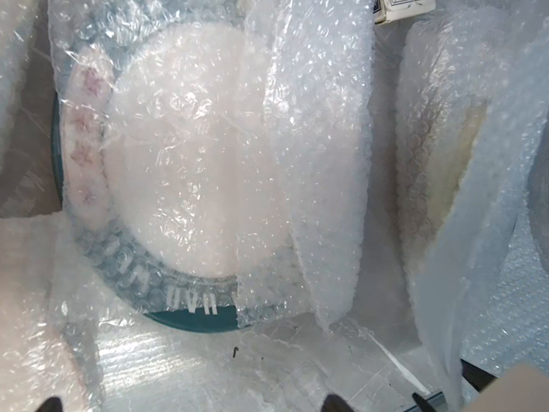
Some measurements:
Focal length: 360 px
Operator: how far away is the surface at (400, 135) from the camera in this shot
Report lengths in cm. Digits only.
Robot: 33.4
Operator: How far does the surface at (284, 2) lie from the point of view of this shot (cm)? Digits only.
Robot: 19.0
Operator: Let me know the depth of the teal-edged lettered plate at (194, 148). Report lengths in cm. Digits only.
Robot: 19.6
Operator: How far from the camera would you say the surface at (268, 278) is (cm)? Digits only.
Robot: 21.4
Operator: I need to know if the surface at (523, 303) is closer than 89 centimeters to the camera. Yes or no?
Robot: Yes.
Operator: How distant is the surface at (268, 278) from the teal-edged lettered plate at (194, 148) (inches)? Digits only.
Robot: 3.3
